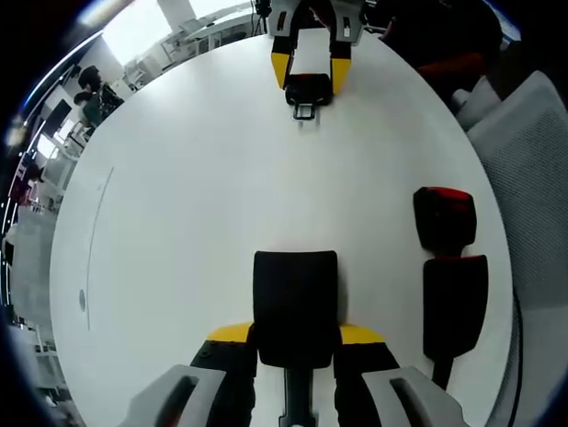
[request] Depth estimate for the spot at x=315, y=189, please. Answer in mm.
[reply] 155 millimetres
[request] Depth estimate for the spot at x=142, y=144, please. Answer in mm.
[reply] 243 millimetres
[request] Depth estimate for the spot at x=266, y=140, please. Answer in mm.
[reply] 184 millimetres
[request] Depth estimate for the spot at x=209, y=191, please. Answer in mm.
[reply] 173 millimetres
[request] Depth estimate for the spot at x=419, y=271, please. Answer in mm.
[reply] 116 millimetres
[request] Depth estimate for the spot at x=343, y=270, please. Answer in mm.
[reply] 128 millimetres
